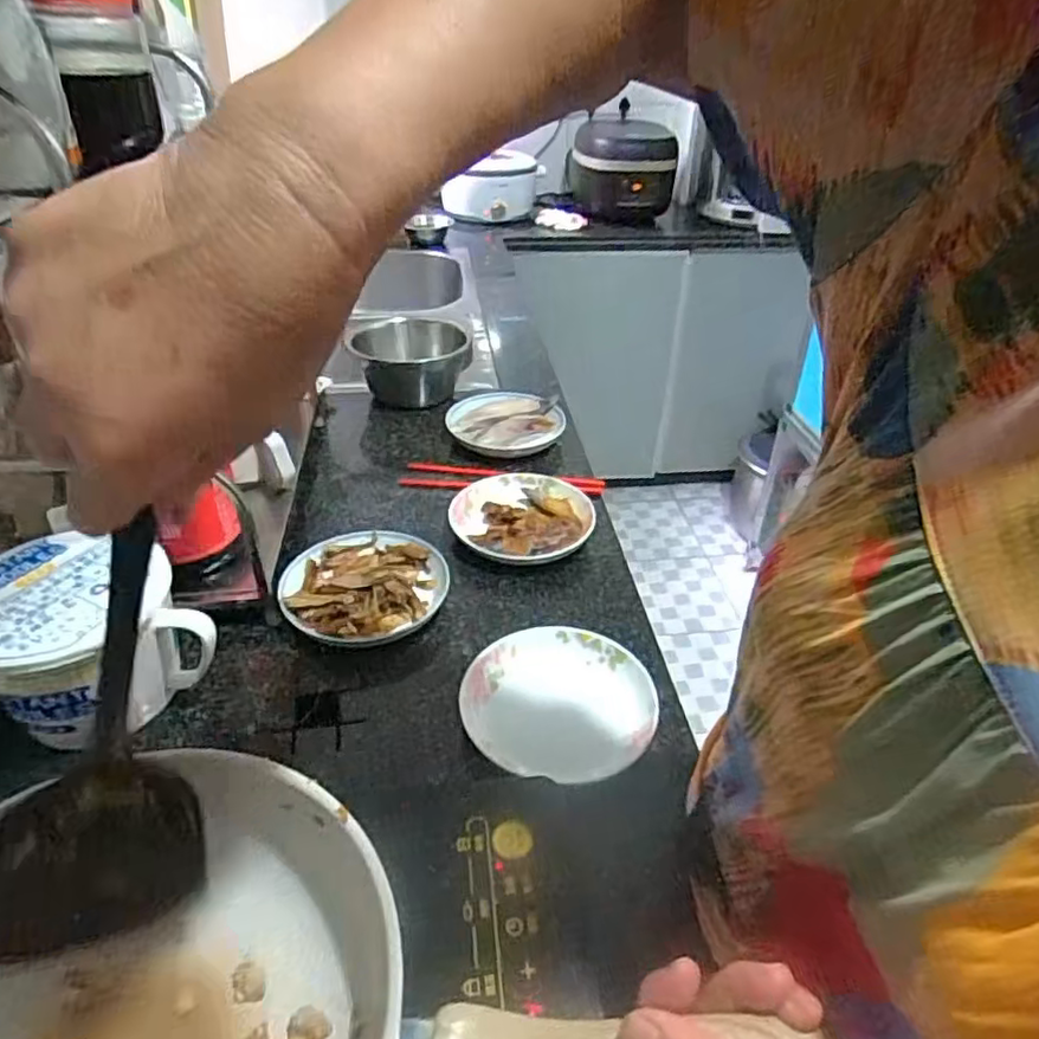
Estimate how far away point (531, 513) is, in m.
0.77
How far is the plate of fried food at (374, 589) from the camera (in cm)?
67.7
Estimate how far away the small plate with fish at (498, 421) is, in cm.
94.7
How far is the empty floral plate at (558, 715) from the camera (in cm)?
57.5
